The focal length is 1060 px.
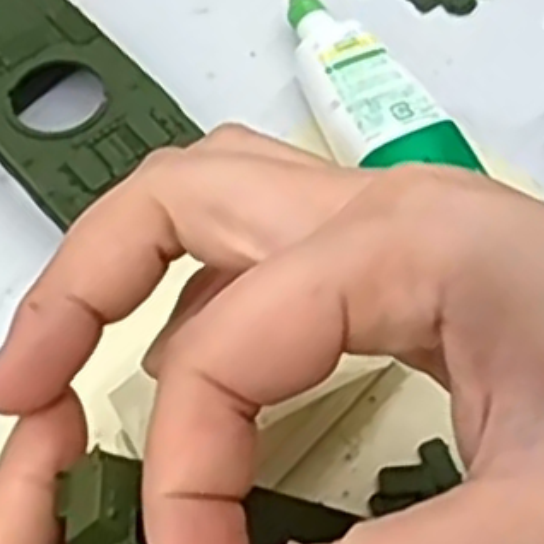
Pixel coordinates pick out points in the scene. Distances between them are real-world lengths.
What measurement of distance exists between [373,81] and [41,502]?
0.544 feet

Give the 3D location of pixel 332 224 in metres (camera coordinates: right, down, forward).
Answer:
(0.009, -0.007, 0.164)

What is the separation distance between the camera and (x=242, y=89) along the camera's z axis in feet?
1.082

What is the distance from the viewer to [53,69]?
0.310m

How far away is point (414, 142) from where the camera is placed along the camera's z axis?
29.4cm

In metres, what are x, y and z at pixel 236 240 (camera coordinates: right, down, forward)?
(-0.006, -0.006, 0.184)

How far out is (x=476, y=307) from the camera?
0.156m

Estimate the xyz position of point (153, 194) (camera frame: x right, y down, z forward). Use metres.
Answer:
(-0.020, -0.014, 0.185)

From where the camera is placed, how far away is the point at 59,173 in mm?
292

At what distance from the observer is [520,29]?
343 millimetres

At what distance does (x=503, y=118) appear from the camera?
12.86 inches

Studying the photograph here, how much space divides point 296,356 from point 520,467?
0.036 m

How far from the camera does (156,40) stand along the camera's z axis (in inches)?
13.44

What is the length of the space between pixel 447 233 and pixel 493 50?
0.650ft

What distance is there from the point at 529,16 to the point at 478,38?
0.070ft

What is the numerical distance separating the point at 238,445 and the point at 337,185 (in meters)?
0.047

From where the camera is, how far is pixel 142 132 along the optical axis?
0.971 ft
